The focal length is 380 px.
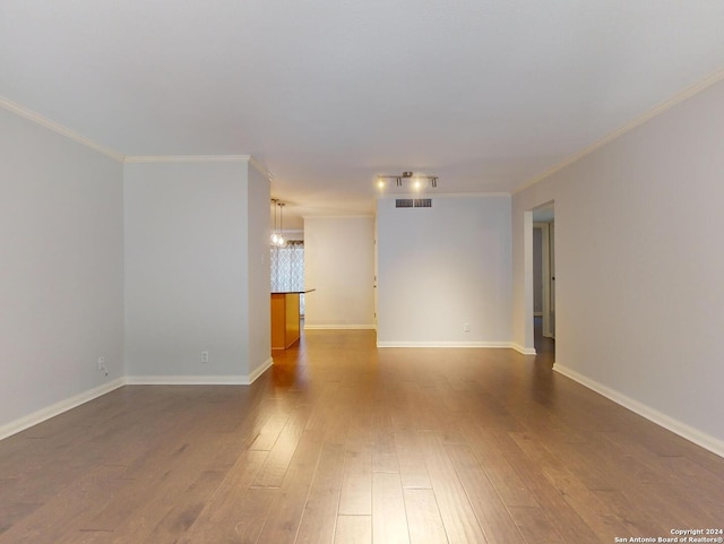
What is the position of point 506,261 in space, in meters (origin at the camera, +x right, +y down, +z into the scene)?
(2.25, -0.16, 5.94)

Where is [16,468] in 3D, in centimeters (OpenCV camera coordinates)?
(-204, 116, 224)

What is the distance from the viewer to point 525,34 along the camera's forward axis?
78.4 inches

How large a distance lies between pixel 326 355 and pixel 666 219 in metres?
4.17

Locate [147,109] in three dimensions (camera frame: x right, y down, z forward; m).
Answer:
(-1.60, -1.22, 2.85)

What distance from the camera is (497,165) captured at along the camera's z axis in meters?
4.41

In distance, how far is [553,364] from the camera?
15.3 ft

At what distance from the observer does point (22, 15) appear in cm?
183

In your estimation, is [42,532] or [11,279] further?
[11,279]

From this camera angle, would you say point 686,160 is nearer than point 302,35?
No

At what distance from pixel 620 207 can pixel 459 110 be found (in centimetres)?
173

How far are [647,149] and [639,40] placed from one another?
128cm

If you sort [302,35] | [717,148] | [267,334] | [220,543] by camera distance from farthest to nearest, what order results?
1. [267,334]
2. [717,148]
3. [302,35]
4. [220,543]

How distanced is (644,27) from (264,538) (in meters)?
3.04

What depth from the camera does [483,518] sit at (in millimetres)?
1770

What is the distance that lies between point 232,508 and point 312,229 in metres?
6.71

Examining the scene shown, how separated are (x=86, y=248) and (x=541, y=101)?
4048 millimetres

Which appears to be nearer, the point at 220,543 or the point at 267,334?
the point at 220,543

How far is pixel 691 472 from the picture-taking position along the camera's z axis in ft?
7.07

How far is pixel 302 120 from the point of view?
3047mm

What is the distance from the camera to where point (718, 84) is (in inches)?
93.9

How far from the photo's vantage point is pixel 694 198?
8.53 feet

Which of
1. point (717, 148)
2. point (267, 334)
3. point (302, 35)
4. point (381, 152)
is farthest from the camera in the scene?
point (267, 334)
